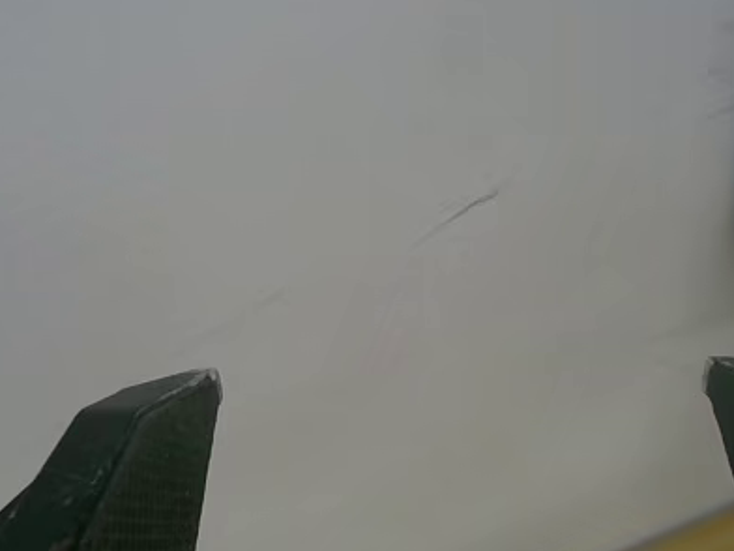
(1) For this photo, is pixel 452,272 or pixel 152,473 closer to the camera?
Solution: pixel 152,473
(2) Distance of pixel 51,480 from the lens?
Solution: 0.070 m
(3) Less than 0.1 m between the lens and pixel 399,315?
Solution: no
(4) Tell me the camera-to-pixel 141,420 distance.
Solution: 0.077 m
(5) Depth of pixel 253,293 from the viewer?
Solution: 0.229 m
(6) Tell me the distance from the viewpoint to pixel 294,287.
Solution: 0.232 m
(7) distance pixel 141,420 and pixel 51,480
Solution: 0.011 m
